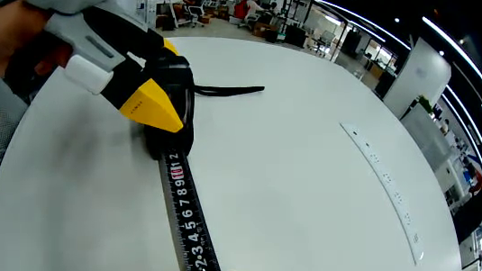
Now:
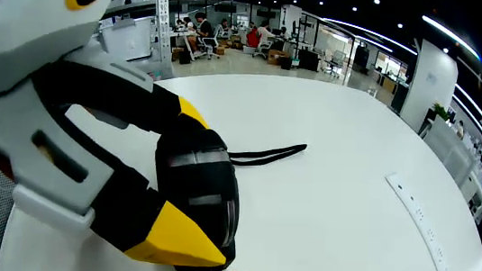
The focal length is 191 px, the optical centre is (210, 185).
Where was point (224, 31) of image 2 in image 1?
[212, 1]
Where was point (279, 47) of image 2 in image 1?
[267, 20]
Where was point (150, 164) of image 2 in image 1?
hidden
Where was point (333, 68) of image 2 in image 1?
[320, 47]
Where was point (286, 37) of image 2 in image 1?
[276, 12]
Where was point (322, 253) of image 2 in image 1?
[270, 157]
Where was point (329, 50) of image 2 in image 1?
[318, 30]
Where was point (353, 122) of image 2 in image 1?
[318, 83]
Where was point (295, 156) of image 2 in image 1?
[254, 94]
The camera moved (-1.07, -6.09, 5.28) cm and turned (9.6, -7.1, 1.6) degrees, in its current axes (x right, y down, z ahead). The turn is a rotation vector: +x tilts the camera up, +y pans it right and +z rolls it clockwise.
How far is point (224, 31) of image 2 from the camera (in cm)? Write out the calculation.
Match in image 1: (212, 1)
Lens distortion: too large to triangulate
Estimated depth: about 431.0 cm
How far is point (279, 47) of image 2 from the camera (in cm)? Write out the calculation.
Match in image 1: (267, 20)
Lens distortion: too large to triangulate
Estimated depth: about 348.5 cm
